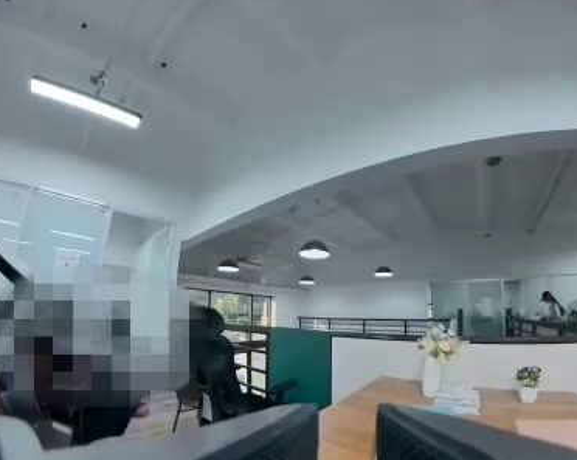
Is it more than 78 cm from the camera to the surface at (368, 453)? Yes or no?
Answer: No
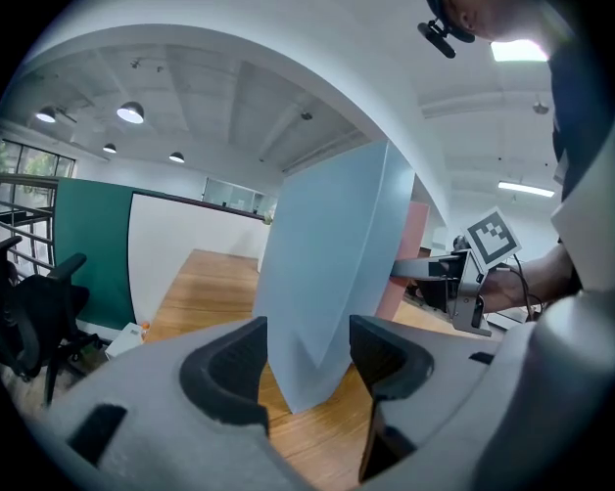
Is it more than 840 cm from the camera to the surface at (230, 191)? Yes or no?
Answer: No
